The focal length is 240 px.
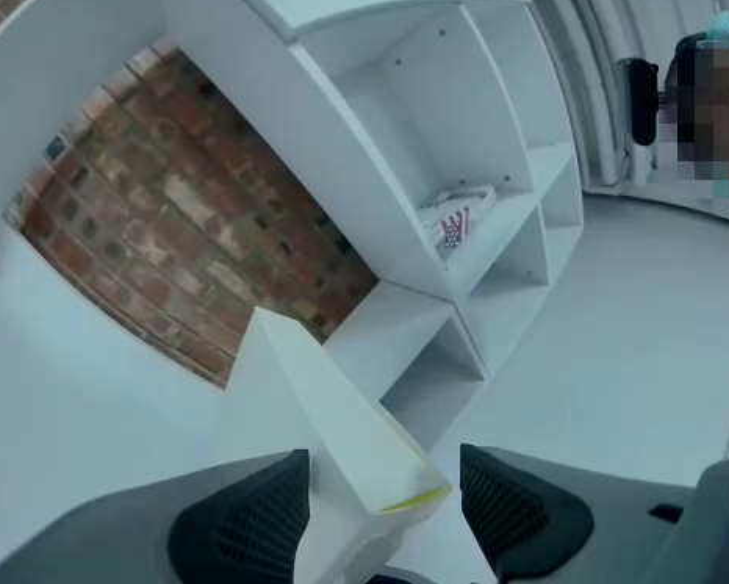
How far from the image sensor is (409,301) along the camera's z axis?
0.445 meters

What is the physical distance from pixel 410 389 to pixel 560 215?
0.761 m

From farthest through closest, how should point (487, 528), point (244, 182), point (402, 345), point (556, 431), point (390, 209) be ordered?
point (556, 431), point (244, 182), point (402, 345), point (390, 209), point (487, 528)

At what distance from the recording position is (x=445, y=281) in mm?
348

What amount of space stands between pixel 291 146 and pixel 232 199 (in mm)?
179

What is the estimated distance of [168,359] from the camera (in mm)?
373

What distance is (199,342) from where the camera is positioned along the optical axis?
0.457m

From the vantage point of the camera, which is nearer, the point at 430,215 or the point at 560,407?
the point at 430,215

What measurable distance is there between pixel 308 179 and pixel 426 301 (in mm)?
299

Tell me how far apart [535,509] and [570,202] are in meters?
0.906

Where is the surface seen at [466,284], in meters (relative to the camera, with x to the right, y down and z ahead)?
(0.170, -0.016, 0.379)

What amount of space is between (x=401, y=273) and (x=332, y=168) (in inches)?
8.46

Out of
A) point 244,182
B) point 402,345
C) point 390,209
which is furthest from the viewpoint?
point 244,182

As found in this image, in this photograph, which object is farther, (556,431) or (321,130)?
(556,431)

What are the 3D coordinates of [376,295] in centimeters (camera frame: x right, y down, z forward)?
(2.6, 0.6, 52.9)

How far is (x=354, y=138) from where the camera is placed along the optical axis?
9.52 inches

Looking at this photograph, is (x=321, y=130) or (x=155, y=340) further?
(x=155, y=340)

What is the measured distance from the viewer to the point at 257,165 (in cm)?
45.0

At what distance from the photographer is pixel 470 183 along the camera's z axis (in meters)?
0.545

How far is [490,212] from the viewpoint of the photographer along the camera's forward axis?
1.499 feet

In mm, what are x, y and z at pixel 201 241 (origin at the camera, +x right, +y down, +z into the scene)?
(-323, -109, 430)

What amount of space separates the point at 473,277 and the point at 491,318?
29.3 centimetres

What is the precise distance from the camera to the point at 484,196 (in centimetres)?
44.1
